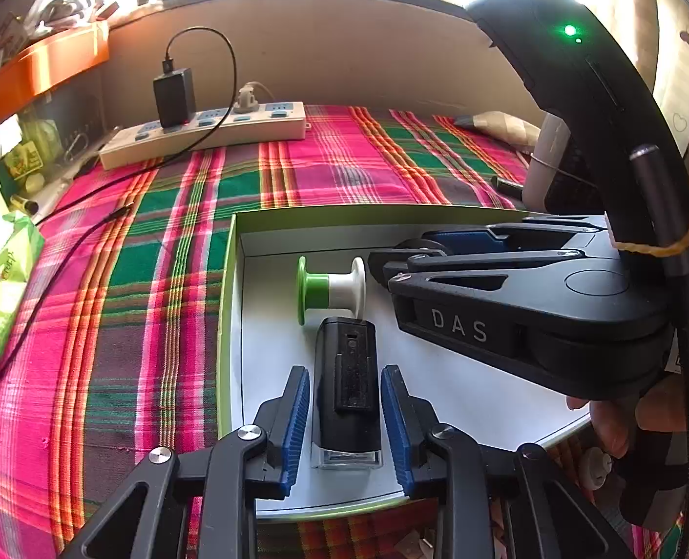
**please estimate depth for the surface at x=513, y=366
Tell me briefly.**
About 60 mm from the camera.

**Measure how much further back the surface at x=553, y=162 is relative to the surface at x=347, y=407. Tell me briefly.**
103 mm, approximately.

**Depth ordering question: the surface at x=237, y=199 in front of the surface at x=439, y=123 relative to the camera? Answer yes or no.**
yes

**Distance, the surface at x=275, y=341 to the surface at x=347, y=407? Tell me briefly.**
I get 57 mm.

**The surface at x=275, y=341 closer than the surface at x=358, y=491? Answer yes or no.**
no

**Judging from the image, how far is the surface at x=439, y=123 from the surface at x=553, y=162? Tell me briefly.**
About 248 mm apart.

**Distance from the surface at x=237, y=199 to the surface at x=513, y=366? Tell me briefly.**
About 219 mm.

